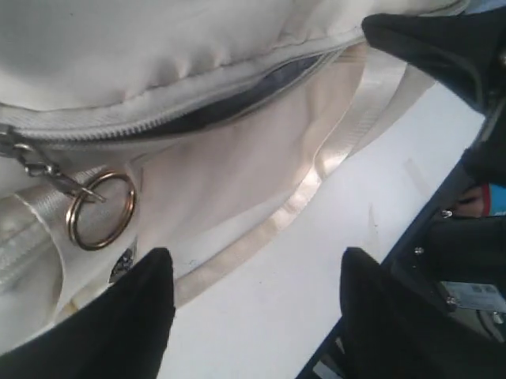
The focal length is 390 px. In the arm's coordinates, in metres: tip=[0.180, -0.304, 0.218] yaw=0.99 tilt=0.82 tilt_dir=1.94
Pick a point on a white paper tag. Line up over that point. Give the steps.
White paper tag: pixel (478, 296)
Going straight down, the gripper lands at: (110, 280)
Gap right in the image ≈ 0.360 m
Gap up in the image ≈ -0.015 m
Image right, in the arm's axes = (cos(yaw), sin(yaw)) = (cos(0.99), sin(0.99)) = (0.549, 0.836)
Image up, in the arm's axes = (-sin(yaw), cos(yaw)) = (-0.836, 0.549)
Move = gap right × image right + gap up × image up = 0.360 × (0.549, 0.836) + (-0.015) × (-0.836, 0.549) = (0.210, 0.293) m
New position = tip + move = (0.180, -0.304) + (0.210, 0.293) = (0.390, -0.011) m
Distance to move = √(0.210² + 0.293²) = 0.360 m
Lined up to begin with (within 0.02 m)? 0.360 ≥ 0.02, so no
